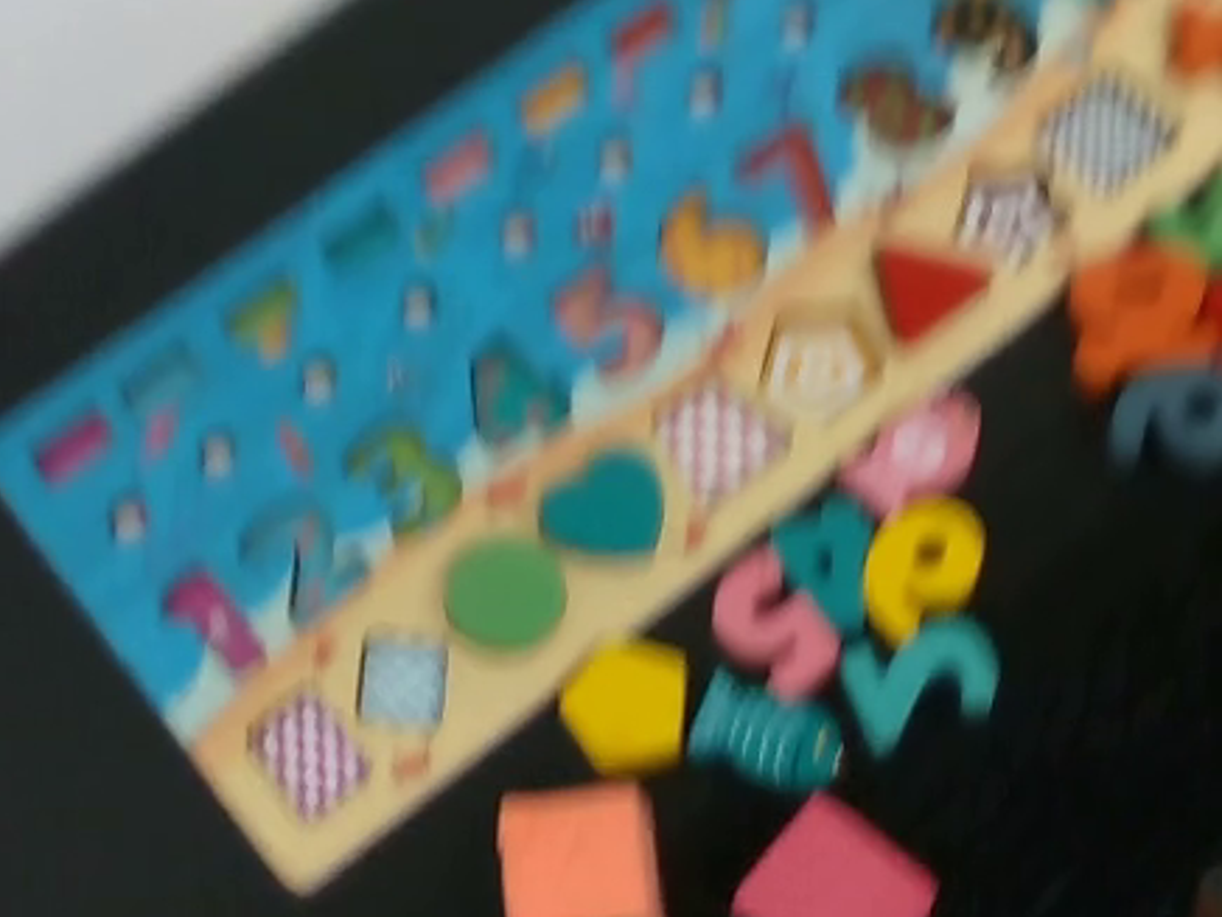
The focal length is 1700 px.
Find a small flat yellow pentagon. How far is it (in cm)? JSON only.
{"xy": [626, 702], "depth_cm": 47.2}
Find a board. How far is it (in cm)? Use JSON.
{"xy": [133, 511], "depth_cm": 51.8}
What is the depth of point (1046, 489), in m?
0.485
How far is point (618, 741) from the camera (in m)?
0.468
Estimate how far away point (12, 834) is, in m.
0.484
